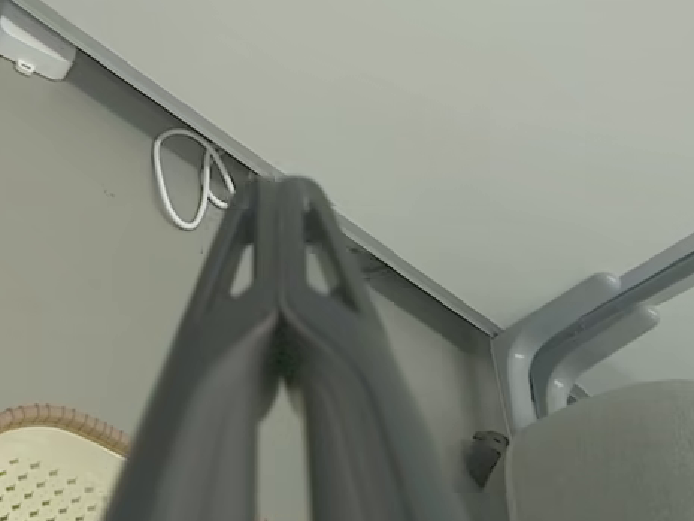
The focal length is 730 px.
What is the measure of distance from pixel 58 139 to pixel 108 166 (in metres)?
0.060

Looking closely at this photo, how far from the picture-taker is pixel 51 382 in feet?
1.999

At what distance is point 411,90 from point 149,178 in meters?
0.312

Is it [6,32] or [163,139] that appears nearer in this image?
[6,32]

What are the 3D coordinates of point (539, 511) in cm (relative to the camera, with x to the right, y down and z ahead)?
(17.4, 22.5, 71.9)

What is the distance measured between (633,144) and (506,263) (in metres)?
0.218

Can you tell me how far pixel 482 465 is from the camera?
36.61 inches

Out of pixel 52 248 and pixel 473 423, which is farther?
pixel 473 423

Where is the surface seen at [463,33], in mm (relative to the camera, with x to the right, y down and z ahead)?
(119, -231, 728)

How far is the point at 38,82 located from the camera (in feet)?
2.536

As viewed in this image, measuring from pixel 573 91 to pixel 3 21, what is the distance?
0.620 m

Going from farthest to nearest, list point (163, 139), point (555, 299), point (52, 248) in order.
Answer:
point (555, 299), point (163, 139), point (52, 248)

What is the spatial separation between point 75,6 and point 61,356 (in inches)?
14.42

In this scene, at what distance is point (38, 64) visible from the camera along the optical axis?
0.777 metres

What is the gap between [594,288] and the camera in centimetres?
95.3

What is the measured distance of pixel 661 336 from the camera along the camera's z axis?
1014 mm

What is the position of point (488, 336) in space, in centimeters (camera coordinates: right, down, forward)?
(19.3, 10.0, 104.5)

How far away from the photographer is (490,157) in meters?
0.832

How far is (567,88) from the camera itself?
0.766 m

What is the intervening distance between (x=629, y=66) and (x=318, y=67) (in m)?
0.318

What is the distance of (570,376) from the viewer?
3.450 ft

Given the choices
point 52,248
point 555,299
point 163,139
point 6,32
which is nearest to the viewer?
point 52,248

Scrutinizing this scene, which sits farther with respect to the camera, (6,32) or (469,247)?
(469,247)
